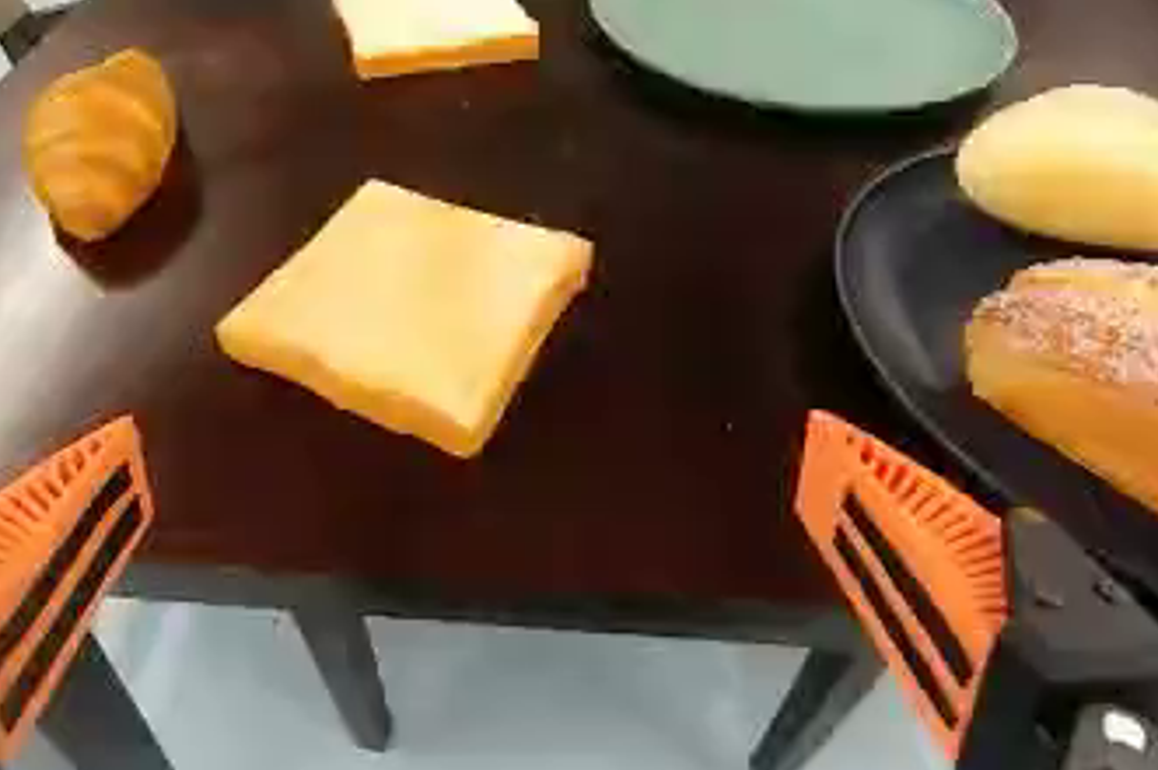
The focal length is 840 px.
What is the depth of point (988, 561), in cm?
13.1
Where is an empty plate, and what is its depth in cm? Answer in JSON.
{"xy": [799, 19], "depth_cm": 53.9}
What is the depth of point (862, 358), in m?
0.325
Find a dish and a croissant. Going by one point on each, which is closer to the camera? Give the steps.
Dish: pixel (900, 306), depth ≈ 33.8 cm
Croissant: pixel (103, 148), depth ≈ 37.8 cm
Compare the depths: 33.8 < 37.8
Closer: dish
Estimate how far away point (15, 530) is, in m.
0.142
